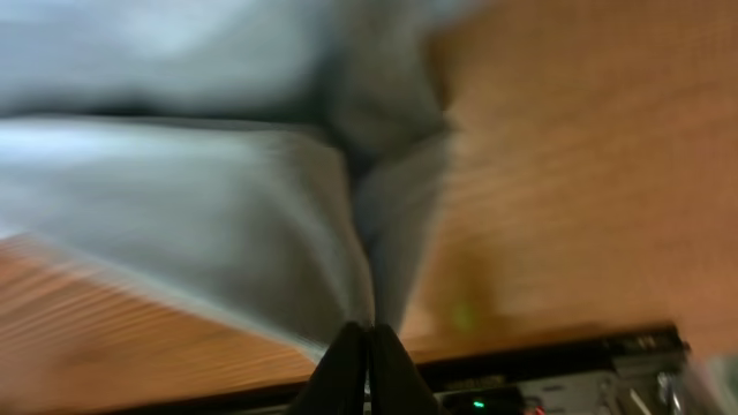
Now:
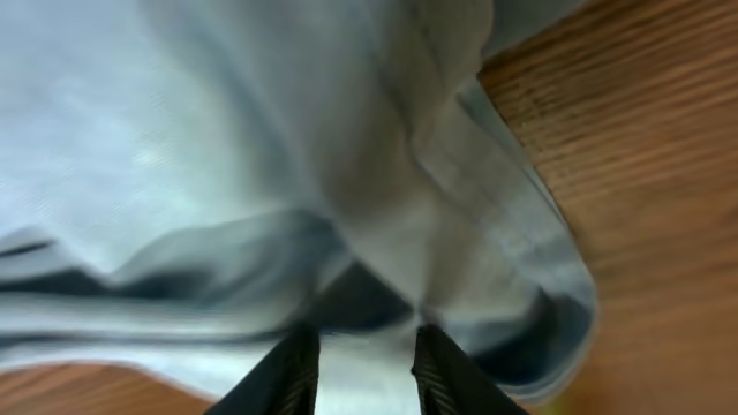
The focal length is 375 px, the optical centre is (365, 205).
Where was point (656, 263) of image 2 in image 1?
[512, 156]
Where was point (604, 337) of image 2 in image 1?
[489, 209]
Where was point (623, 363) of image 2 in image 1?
[500, 229]
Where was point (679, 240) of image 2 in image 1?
[521, 141]
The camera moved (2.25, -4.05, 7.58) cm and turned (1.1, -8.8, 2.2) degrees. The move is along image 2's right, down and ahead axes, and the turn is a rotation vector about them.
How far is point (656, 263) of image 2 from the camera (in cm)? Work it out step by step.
Same point in image 1: (512, 156)
Lens distortion: small
Without the rotation = (512, 156) rotated by (-1.1, 8.8, -2.2) degrees = (581, 153)
Disparity in y = 153 - 263 = -110 px
Pixels from centre = 153 - 205 = -52 px
Depth = (focal length * move down - pixels from centre * move ahead) / disparity = (375 * (-4.05) - (-52) * 7.58) / (-110) = (-1518.75 - (-394.16)) / (-110) = -1124.59 / (-110) = 10.2 cm
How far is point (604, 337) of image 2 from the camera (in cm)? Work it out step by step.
Same point in image 1: (489, 209)
Lens distortion: small
Without the rotation = (489, 209) rotated by (-1.1, 8.8, -2.2) degrees = (557, 210)
Disparity in y = 210 - 337 = -127 px
Pixels from centre = 210 - 205 = 5 px
Depth = (focal length * move down - pixels from centre * move ahead) / disparity = (375 * (-4.05) - 5 * 7.58) / (-127) = (-1518.75 - 37.9) / (-127) = -1556.65 / (-127) = 12.3 cm
